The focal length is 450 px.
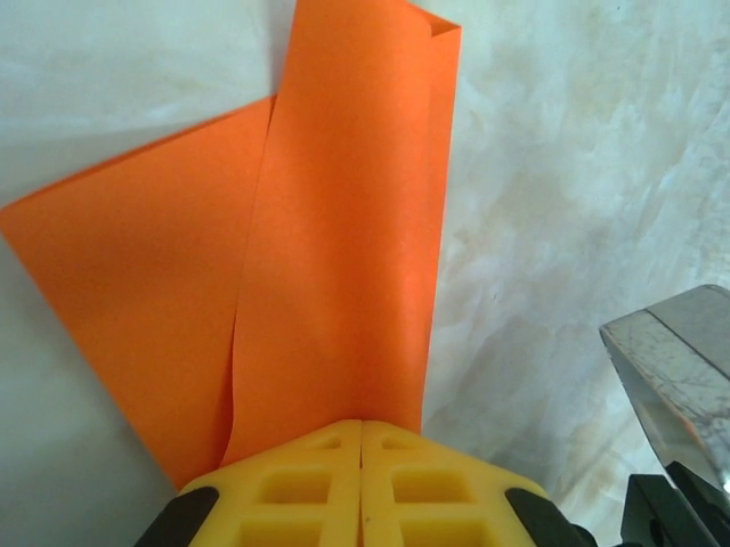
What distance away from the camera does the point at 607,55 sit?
12.8cm

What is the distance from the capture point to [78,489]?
0.205 feet

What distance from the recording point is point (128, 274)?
0.061 metres

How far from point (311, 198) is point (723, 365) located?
73mm

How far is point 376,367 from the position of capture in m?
0.087

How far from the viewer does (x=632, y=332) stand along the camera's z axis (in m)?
0.085

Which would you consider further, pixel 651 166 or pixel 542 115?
pixel 651 166

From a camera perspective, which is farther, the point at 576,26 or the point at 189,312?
the point at 576,26

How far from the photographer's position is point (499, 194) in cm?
10.9

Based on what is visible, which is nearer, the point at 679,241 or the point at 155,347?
the point at 155,347

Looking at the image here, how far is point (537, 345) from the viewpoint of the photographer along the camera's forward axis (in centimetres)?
13.7

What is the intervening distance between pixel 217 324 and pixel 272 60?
0.135ft

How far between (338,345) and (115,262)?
4.0 cm

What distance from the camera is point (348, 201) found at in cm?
7.7

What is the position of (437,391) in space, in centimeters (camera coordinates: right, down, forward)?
(2.0, 2.8, 11.0)

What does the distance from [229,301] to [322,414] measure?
2.9 cm

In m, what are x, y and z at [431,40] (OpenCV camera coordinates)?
(0.014, -0.045, 0.084)
